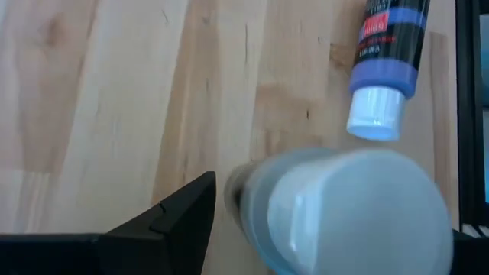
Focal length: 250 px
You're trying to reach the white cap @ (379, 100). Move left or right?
Right.
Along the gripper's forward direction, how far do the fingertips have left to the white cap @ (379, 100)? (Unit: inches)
Roughly 1 inch.
